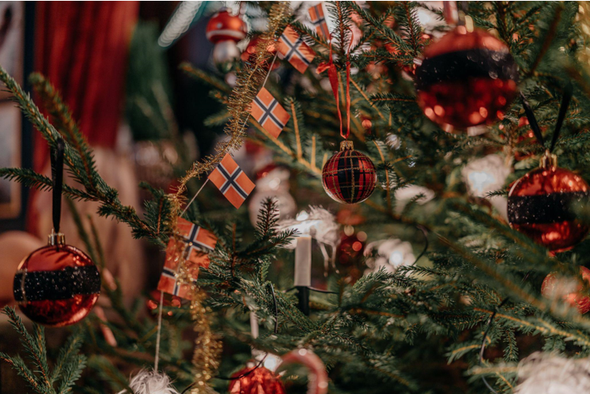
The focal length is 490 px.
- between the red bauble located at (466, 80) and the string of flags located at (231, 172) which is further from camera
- The string of flags is the more distant one.
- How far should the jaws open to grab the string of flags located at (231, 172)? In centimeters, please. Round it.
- Maybe 4 cm.
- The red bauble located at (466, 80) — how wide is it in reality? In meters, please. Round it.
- Just about 0.08 m.
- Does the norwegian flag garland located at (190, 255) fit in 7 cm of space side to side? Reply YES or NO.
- YES
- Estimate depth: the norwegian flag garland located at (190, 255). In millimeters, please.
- The norwegian flag garland located at (190, 255) sits about 434 mm away.
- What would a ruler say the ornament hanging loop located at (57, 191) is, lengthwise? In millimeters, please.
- I'd put the ornament hanging loop located at (57, 191) at 85 mm.
